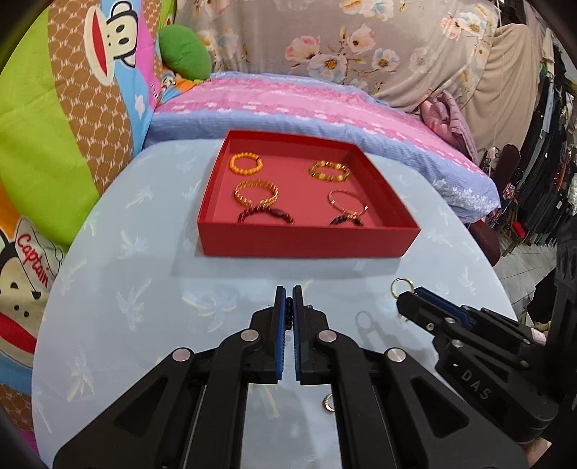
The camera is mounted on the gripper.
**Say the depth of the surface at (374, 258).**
roughly 25.4 centimetres

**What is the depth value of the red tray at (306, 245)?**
roughly 21.9 centimetres

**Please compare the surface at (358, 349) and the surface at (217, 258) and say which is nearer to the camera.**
the surface at (358, 349)

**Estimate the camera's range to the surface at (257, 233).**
roughly 20.0 centimetres

